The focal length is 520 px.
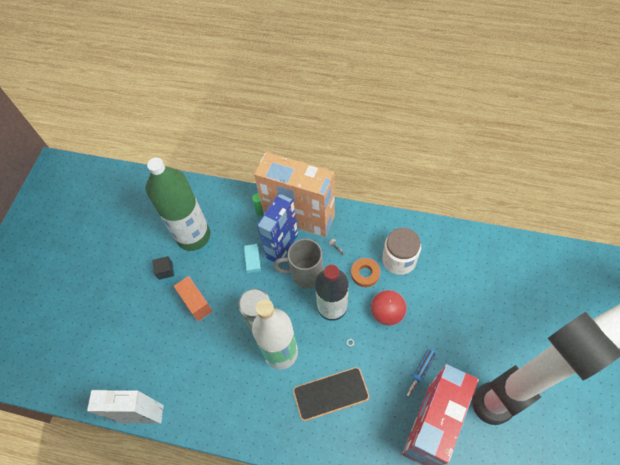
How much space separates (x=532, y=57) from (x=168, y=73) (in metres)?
1.669

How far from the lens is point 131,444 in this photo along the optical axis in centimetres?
169.9

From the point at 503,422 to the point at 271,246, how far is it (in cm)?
60.6

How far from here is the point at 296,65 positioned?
2423 mm

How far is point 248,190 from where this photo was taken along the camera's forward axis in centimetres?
136.9

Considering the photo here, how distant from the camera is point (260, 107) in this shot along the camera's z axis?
91.27 inches

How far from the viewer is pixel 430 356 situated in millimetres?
1131

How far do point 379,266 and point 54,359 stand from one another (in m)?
0.767

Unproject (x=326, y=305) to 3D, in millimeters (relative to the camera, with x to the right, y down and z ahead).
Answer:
(36, 154, 1109)

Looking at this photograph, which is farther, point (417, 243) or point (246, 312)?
point (417, 243)

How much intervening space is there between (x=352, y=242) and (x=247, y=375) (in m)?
0.401

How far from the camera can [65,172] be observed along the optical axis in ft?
4.663

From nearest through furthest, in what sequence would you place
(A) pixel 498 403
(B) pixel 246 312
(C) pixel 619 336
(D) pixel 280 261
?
(C) pixel 619 336, (A) pixel 498 403, (B) pixel 246 312, (D) pixel 280 261

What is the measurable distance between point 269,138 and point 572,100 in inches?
51.88

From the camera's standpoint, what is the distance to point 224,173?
2165 millimetres

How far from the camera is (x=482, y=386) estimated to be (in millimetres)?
1083

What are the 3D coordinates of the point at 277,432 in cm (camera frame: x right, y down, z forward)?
(-6.7, 41.7, 109.3)

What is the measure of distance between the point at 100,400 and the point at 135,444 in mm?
833

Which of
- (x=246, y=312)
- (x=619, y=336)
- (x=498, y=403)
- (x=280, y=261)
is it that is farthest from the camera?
(x=280, y=261)

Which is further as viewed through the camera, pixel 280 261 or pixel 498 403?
pixel 280 261

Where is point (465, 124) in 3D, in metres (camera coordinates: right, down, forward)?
(0.663, -0.459, 2.226)

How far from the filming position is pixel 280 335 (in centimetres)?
97.5
